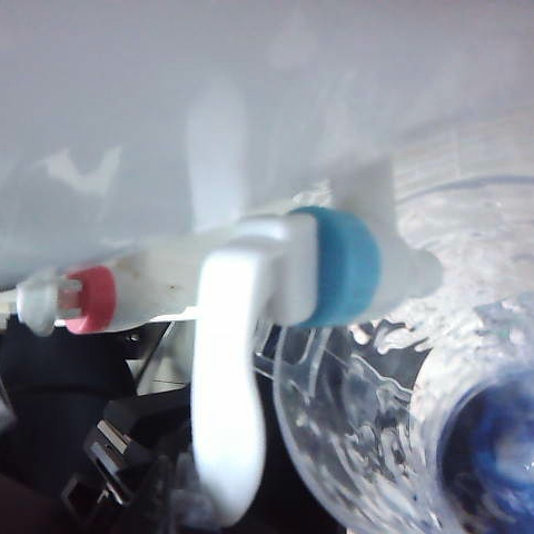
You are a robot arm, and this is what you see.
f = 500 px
### A point further along the ray from the vertical switch at <229, 391> past the blue collar at <337, 267> lies on which side of the blue collar at <337, 267>, right or left?
Right

### Counting pixel columns from the left edge, does the vertical switch at <229, 391> sit in a lower-numbered column than the blue collar at <337, 267>?
Yes

### With equal real widths, which would appear wider in the image: the blue collar at <337, 267> or the red-collared tap at <91, 299>?
The blue collar

### Flicking between left and right images of a stereo camera here, which would appear to jump less: the blue collar at <337, 267> or the red-collared tap at <91, 299>?
The red-collared tap

